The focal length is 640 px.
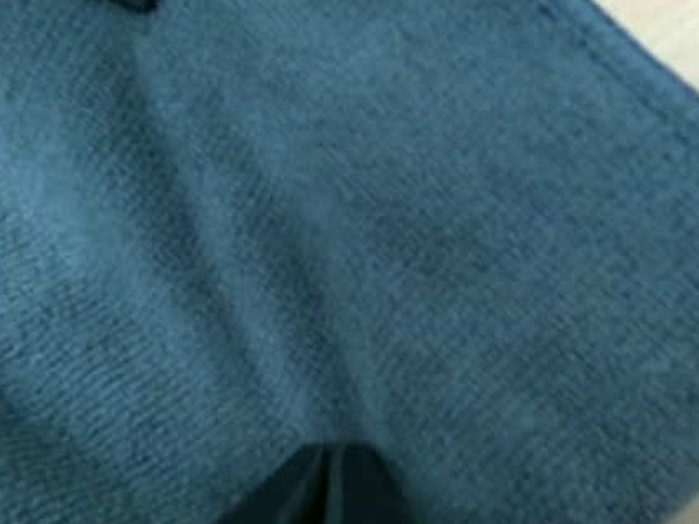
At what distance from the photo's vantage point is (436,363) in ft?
0.351

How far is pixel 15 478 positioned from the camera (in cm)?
11.6

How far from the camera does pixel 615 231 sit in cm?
10.5

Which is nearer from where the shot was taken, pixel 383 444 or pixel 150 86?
pixel 383 444

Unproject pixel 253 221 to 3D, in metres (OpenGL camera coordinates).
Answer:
(-0.018, 0.007, -0.123)

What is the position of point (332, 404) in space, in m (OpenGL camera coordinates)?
(-0.003, -0.025, -0.112)

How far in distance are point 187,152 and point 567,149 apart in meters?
0.072

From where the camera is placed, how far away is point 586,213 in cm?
10.7

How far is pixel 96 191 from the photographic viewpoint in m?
0.130

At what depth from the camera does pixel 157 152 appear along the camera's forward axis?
0.428ft

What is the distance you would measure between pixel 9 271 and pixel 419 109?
85 mm

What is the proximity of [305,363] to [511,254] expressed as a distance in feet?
0.135

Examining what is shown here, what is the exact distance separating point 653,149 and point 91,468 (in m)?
0.115

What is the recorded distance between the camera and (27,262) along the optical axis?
0.130 m

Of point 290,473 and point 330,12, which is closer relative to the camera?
point 290,473

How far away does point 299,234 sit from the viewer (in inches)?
4.72

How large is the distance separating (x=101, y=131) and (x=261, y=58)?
35 mm

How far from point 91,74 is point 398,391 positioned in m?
0.090

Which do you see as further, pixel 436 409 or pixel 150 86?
pixel 150 86

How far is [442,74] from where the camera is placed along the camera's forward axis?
0.393 ft

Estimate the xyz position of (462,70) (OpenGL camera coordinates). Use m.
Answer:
(0.021, 0.036, -0.120)
